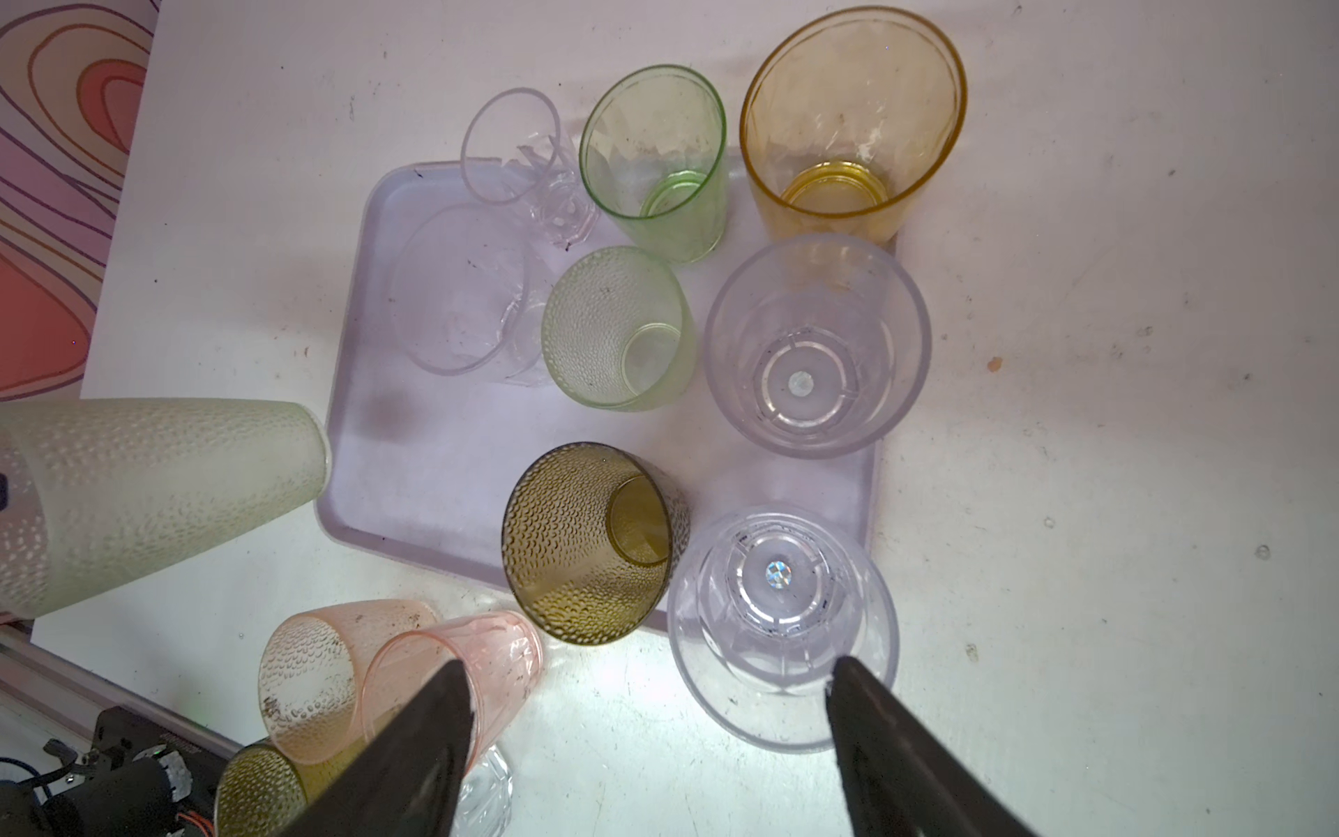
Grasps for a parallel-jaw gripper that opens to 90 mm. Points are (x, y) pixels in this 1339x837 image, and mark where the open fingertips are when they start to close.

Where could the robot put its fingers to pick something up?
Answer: [[630, 651], [696, 463]]

